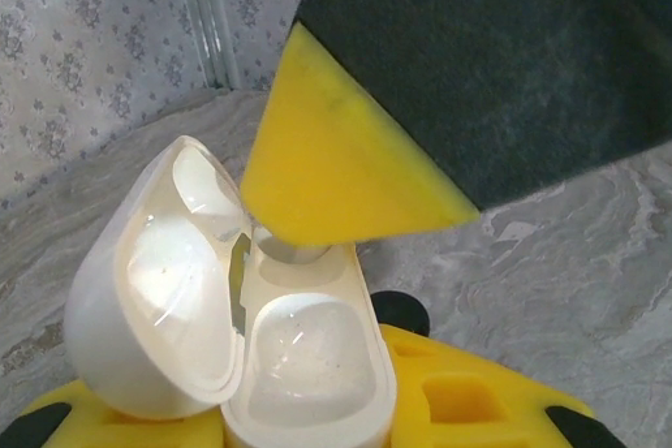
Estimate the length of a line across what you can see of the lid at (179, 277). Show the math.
True size ≈ 2.3 cm
Opposite edges: (76, 272), (242, 281)
Apparent size = √((242 − 76)² + (281 − 272)²) = 166 px
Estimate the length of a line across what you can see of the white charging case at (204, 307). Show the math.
True size ≈ 4.1 cm
Opposite edges: (100, 237), (388, 432)
Apparent size = √((388 − 100)² + (432 − 237)²) = 348 px
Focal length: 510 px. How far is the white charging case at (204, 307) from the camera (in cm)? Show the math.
Distance = focal length × true size ÷ apparent size = 510 × 4.1 ÷ 348 = 6.0 cm
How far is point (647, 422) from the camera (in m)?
0.266
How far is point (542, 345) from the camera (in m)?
0.315
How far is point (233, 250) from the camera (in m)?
0.078
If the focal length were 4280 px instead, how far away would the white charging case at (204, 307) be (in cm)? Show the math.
Distance = focal length × true size ÷ apparent size = 4280 × 4.1 ÷ 348 = 50.4 cm
